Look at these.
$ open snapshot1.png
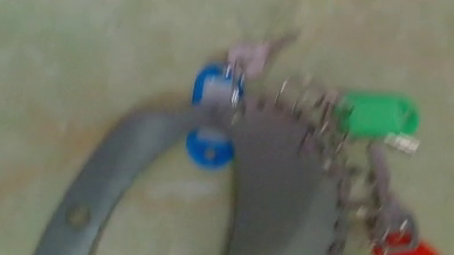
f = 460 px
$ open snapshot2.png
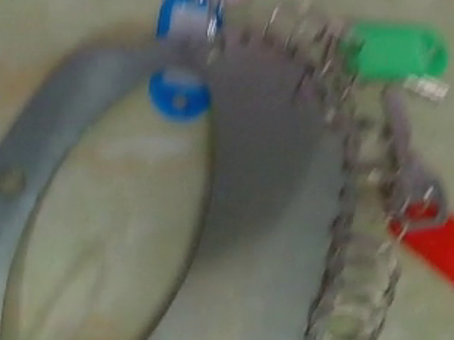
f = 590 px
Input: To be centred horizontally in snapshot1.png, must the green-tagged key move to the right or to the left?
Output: Left.
